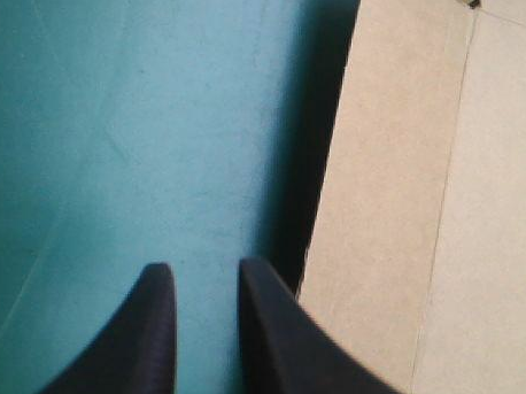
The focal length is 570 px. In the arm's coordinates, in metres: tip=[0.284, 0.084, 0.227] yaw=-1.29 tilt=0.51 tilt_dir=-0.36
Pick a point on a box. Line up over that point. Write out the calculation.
Box: pixel (439, 271)
Where the gripper would land: (105, 241)
Offset right in the image ~ 0.196 m
Offset up in the image ~ -0.032 m
Image right, in the arm's axes = (cos(yaw), sin(yaw)) = (cos(-1.29), sin(-1.29)) = (0.277, -0.961)
Image up, in the arm's axes = (-sin(yaw), cos(yaw)) = (0.961, 0.277)
Move = offset right * image right + offset up * image up = 0.196 * (0.277, -0.961) + (-0.032) * (0.961, 0.277) = (0.024, -0.197) m
Target = tip + move = (0.284, 0.084) + (0.024, -0.197) = (0.308, -0.113) m
Length of the move = sqrt(0.024**2 + (-0.197)**2) = 0.198 m
Lined up before the move (within 0.02 m)? 0.198 >= 0.02, so no
